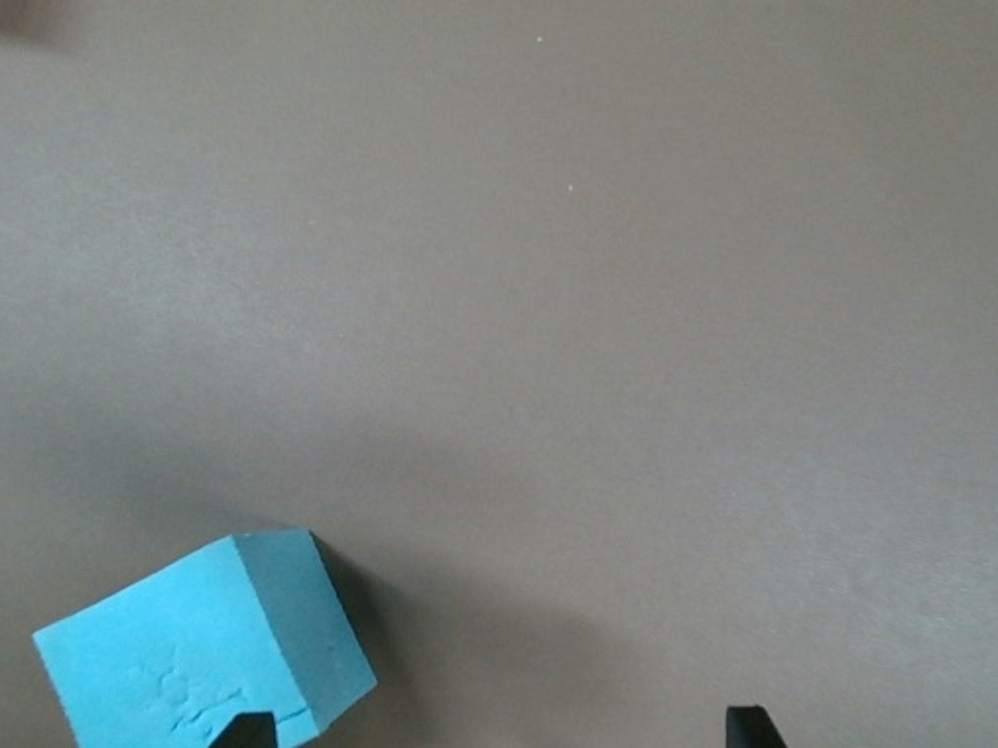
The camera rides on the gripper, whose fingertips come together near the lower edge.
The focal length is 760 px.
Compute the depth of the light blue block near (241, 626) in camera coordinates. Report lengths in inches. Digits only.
8.1
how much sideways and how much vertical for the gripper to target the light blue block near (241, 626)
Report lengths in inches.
2.9 left, 0.2 up
